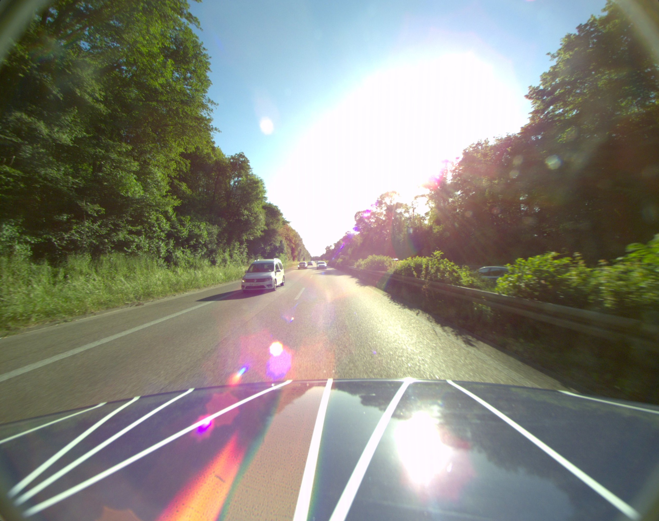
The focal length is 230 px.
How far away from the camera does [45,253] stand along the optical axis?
1117 cm

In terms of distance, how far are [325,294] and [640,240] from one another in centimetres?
2025

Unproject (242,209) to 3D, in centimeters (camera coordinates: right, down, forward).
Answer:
(-1155, -697, 3028)

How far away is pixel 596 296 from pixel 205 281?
17487 mm

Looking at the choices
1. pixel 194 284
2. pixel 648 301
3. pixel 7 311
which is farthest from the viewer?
pixel 194 284

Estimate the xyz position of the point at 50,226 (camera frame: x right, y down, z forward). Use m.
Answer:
(-13.46, -1.76, 11.11)

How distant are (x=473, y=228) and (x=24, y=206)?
136 feet

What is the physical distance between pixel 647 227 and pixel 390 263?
1555cm

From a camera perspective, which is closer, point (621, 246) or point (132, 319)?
point (132, 319)

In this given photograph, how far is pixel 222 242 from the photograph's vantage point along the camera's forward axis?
2685cm

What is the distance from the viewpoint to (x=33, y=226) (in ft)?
35.3

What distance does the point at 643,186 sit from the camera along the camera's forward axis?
14.1 m

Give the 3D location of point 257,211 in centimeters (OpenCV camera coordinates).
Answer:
(-1086, -768, 3421)

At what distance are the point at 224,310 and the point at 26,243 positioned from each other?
29.4 feet

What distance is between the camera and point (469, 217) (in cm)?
3358

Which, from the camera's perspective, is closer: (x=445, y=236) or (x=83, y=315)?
(x=83, y=315)

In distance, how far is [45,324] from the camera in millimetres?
6586

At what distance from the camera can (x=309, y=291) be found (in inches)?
510

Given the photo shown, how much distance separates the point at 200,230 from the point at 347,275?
14922mm

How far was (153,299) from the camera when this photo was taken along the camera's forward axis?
10.7 meters

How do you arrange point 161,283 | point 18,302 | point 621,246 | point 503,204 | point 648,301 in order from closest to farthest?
point 648,301, point 18,302, point 161,283, point 621,246, point 503,204

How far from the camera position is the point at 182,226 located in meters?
19.9

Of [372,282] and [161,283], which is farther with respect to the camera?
[372,282]
